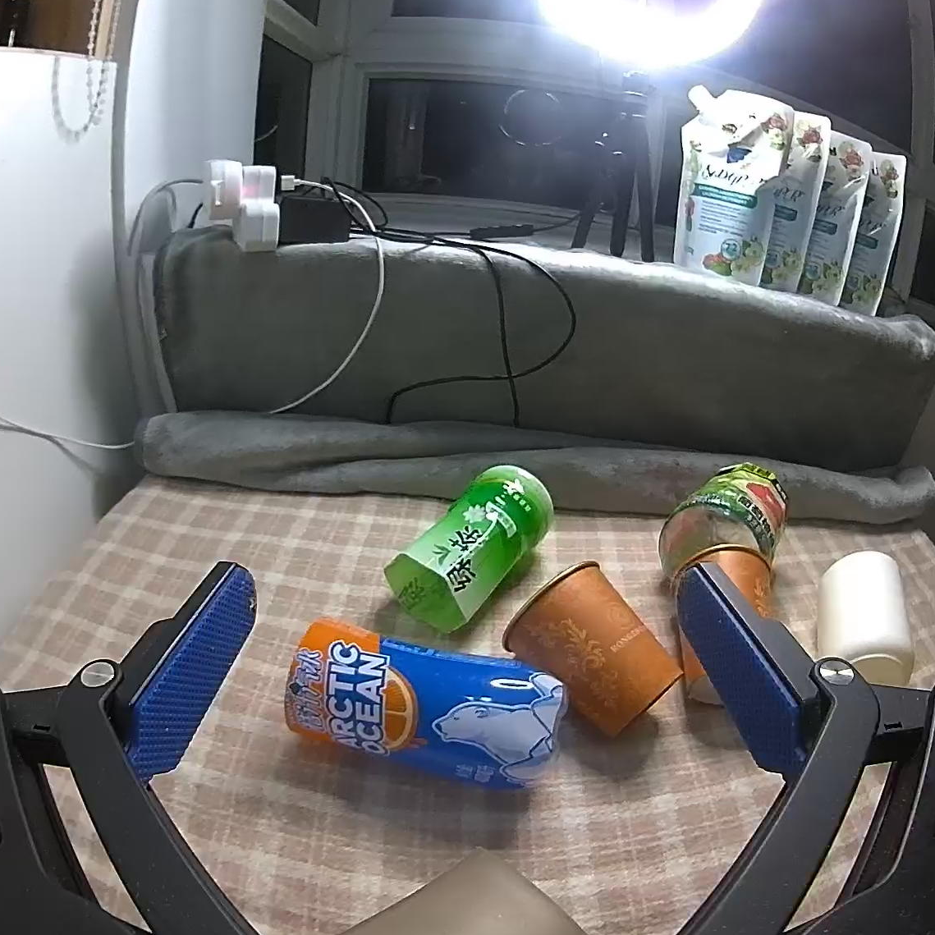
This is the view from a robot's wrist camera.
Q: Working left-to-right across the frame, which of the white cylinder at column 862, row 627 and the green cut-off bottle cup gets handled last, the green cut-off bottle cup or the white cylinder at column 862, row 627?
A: the white cylinder
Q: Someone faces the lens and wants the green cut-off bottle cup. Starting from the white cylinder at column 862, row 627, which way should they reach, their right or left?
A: right
